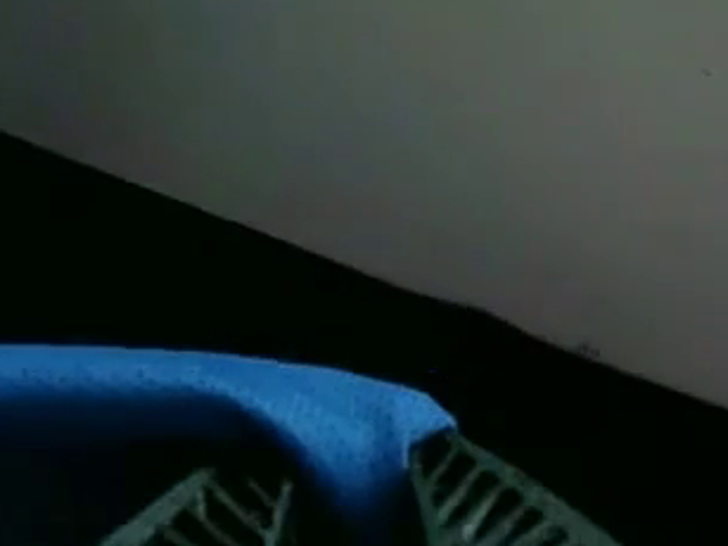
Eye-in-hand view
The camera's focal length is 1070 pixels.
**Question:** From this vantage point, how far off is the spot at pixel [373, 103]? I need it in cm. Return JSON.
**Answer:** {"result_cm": 42}

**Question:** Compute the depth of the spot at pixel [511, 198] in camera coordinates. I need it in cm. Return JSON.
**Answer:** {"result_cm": 44}

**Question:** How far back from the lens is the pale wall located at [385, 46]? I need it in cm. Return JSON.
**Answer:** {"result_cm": 40}

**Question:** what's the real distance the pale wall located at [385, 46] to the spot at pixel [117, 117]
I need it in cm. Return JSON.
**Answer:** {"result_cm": 12}

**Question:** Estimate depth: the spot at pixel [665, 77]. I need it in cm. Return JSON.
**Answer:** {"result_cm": 38}

